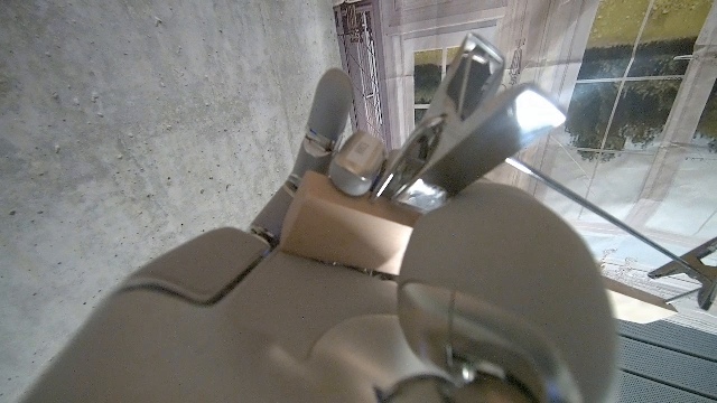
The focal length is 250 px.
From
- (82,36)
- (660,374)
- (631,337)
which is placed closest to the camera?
(82,36)

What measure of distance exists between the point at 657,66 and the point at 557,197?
0.272m

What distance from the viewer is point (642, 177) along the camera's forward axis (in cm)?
51.5

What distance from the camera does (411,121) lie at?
0.741 meters

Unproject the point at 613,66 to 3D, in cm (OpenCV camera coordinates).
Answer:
(49.4, -26.2, 49.1)

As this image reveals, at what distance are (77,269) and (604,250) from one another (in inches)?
41.36

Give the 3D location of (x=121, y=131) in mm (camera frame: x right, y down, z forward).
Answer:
(-347, -104, 358)

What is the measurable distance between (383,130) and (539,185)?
1.462 feet

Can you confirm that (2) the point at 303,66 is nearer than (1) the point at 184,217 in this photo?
No

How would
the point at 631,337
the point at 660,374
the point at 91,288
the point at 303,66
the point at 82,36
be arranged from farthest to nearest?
the point at 631,337 > the point at 660,374 > the point at 303,66 > the point at 91,288 > the point at 82,36

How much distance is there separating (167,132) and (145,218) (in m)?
0.135

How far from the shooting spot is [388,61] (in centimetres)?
67.5

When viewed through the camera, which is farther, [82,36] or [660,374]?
[660,374]

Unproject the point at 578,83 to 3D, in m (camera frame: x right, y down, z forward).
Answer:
(0.455, -0.248, 0.526)

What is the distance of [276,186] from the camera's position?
67.4cm

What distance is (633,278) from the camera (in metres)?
0.663

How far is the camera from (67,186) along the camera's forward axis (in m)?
0.317

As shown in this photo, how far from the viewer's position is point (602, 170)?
0.548 m

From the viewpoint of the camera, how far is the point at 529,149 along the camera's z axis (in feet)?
2.051

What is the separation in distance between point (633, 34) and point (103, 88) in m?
0.873

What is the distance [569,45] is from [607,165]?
0.248 metres

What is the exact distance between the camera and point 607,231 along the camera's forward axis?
0.602 meters

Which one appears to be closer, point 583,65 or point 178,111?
point 178,111
